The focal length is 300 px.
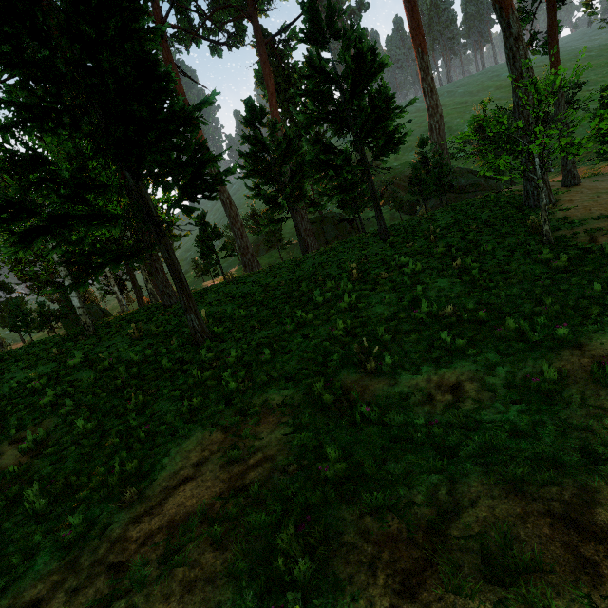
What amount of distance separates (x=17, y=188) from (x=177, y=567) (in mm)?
11062

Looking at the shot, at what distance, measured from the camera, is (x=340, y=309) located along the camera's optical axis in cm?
991

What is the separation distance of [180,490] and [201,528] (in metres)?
1.23

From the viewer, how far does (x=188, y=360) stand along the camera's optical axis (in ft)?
32.8

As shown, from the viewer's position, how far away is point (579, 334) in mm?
5715

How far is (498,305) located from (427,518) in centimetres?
662

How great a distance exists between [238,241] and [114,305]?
51.0m

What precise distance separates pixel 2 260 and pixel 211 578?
50.0 metres

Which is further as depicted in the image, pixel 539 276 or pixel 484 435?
pixel 539 276

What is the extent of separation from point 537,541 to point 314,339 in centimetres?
650

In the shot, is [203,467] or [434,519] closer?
[434,519]

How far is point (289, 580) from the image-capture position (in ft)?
9.73

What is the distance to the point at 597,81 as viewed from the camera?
5009cm

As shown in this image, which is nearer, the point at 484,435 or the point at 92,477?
the point at 484,435

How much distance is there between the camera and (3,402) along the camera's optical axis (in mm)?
10406

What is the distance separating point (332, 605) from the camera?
2633 mm

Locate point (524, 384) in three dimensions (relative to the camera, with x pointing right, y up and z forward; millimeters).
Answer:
(3542, -1287, 4875)

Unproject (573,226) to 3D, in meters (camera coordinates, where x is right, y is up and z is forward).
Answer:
(10.32, 2.97, 11.65)

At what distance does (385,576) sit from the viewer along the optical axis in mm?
2723

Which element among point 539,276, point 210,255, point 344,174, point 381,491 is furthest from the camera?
point 210,255

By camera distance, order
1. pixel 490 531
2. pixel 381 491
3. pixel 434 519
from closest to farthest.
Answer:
1. pixel 490 531
2. pixel 434 519
3. pixel 381 491

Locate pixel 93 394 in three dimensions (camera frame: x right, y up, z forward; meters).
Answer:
(-6.72, -2.90, 9.71)

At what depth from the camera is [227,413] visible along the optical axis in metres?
6.87
